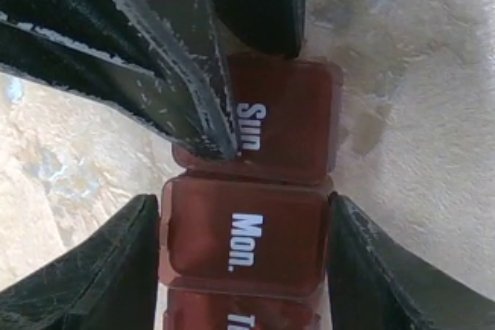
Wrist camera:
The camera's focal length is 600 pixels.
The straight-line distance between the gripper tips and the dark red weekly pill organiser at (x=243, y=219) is 10 mm.
